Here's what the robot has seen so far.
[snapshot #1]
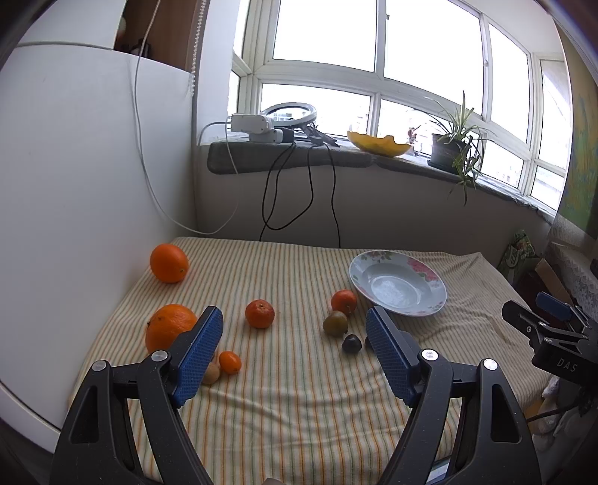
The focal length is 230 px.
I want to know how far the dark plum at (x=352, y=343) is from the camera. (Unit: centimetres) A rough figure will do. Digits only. 25
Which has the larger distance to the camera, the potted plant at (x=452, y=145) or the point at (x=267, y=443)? potted plant at (x=452, y=145)
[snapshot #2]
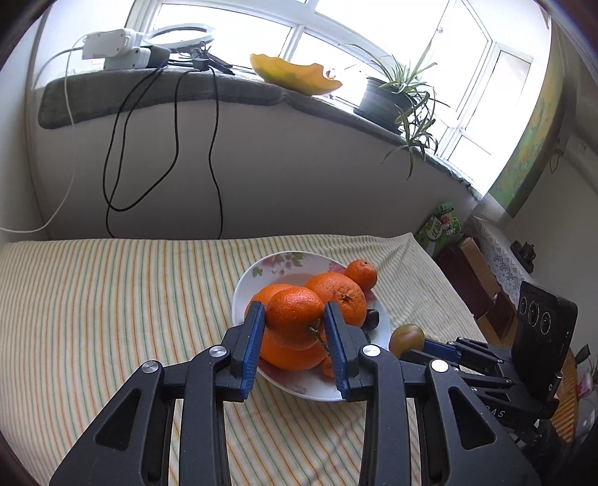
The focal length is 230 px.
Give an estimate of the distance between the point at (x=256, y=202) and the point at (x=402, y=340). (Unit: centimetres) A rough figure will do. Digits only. 38
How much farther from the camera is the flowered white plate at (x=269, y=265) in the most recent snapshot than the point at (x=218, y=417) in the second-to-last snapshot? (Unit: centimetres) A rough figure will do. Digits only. 8
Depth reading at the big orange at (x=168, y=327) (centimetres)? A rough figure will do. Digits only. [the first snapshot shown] 20
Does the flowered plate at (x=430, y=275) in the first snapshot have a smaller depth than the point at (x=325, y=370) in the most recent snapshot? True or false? False
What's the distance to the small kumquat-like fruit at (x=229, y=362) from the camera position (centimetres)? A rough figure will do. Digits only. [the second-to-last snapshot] 22
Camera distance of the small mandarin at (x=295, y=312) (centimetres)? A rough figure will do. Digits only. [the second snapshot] 12
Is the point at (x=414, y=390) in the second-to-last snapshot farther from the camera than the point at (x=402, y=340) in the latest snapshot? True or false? False
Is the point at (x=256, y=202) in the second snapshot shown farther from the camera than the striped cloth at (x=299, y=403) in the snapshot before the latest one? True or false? True
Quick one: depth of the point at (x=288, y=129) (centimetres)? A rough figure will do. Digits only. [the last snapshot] 37
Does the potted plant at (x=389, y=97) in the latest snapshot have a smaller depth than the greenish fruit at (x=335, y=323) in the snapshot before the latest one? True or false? False
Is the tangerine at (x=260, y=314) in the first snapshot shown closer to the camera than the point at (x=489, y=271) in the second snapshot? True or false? True
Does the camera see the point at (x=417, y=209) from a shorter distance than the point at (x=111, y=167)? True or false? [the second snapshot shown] False
